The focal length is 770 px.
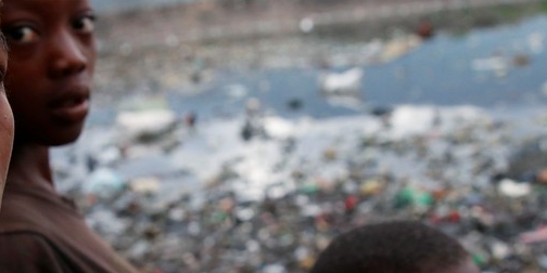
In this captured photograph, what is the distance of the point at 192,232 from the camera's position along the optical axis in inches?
240

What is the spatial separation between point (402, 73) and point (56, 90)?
12.8 meters

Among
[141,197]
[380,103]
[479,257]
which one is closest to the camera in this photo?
[479,257]

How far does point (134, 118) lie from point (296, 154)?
286cm

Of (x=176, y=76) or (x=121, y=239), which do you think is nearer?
(x=121, y=239)

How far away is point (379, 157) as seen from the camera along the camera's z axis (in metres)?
7.78

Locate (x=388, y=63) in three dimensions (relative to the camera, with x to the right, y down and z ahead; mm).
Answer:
(2207, -1431, 15430)

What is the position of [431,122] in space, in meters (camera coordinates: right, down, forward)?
(1.82, -0.16, 9.22)

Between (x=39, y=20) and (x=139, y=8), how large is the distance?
33111 millimetres

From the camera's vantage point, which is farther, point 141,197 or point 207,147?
point 207,147

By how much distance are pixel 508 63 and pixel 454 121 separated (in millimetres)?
4888

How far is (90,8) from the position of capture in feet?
4.61

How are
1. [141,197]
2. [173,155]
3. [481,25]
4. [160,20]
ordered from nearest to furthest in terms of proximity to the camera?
[141,197]
[173,155]
[481,25]
[160,20]

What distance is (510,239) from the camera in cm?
531

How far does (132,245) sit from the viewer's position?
5905 millimetres

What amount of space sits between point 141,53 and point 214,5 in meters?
9.81

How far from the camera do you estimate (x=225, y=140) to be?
30.4 feet

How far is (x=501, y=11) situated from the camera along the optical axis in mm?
26662

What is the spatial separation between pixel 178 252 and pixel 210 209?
3.22 feet

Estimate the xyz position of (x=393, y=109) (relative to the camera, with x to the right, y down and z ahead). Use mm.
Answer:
(1517, -340, 10121)

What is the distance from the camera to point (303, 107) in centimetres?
1101

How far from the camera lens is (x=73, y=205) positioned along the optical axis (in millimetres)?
1389

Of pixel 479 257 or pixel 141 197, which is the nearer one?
pixel 479 257
